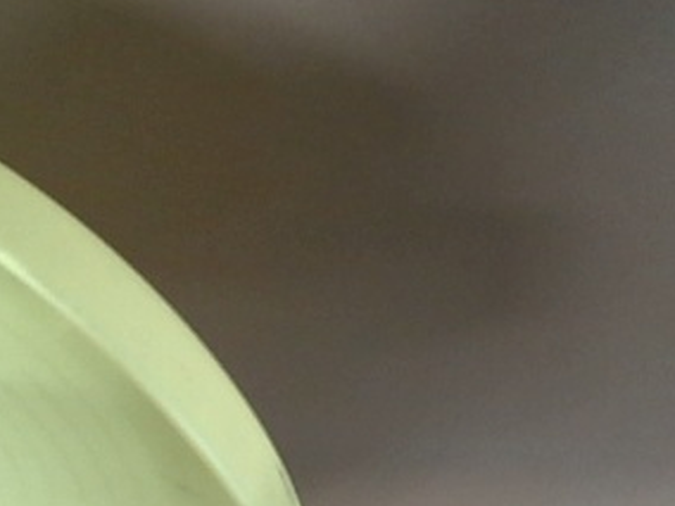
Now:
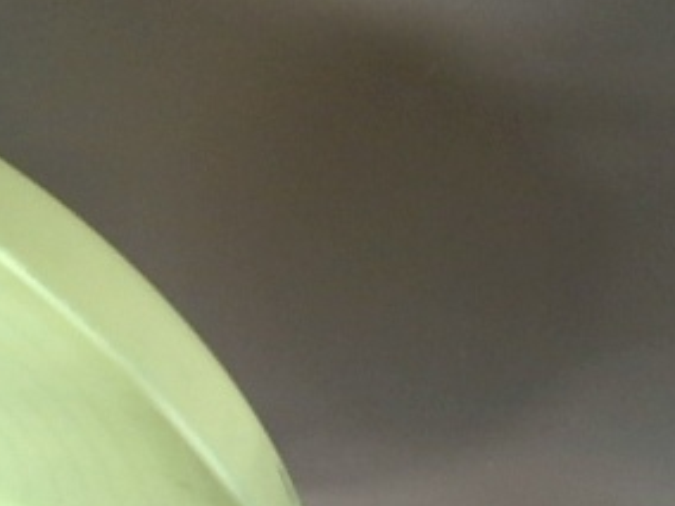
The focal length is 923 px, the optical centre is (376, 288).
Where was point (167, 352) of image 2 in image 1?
moved
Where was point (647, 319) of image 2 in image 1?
[367, 323]
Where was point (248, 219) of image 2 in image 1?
out of view
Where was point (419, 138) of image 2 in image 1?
[87, 158]
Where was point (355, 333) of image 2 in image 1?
hidden
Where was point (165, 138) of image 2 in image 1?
out of view
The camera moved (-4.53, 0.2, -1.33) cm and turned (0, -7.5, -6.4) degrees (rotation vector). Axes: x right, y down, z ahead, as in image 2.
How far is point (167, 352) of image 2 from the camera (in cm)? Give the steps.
Same point in image 1: it moved, so can't triangulate
Depth by eye ≈ 12.5 cm
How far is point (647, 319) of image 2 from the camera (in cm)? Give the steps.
Same point in image 1: (367, 323)
Lens distortion: small
Without the rotation = (367, 323) rotated by (0, 7.5, 6.4) degrees = (484, 329)
Parallax in x = 484 - 647 = -163 px
Pixels from centre = 484 - 376 = 108 px
Depth = (focal length · move right - pixels from centre · move ahead) / parallax = (923 · (-4.53) - 108 · (-1.33)) / (-163) = (-4181.19 - (-143.64)) / (-163) = -4037.55 / (-163) = 24.8 cm
